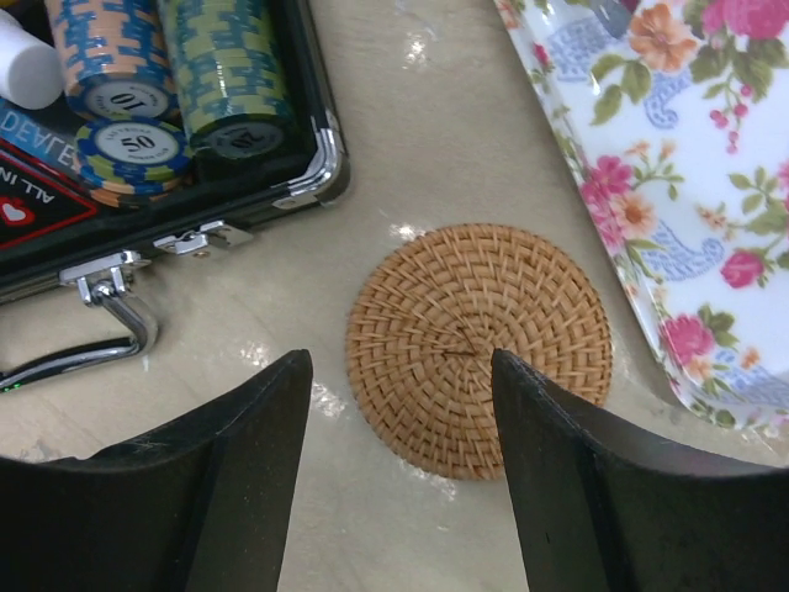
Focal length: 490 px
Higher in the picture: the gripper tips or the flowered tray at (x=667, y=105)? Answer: the flowered tray at (x=667, y=105)
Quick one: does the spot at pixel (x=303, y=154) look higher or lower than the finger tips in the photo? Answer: higher
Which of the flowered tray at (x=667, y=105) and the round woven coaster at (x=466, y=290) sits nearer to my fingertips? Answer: the round woven coaster
